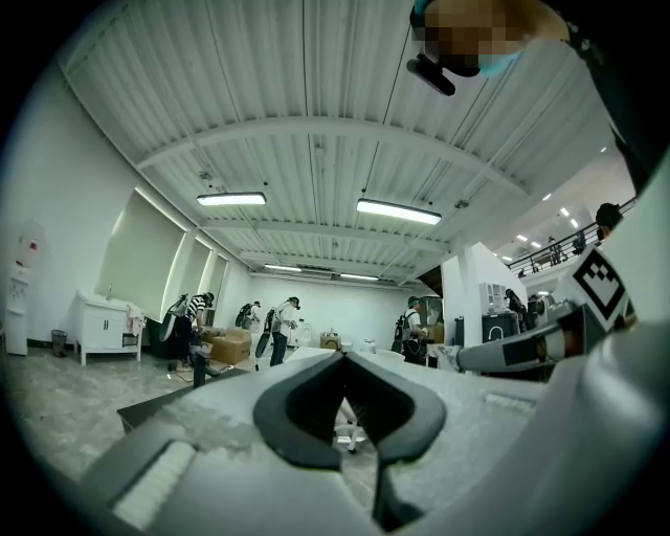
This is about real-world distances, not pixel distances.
The segment joining point [466, 331] and point [315, 308] has a length of 4.1 m.
From the viewpoint of this photo, point [350, 209] is 2.4 m away.
For point [308, 271] versus point [228, 360], closer to the camera is point [228, 360].
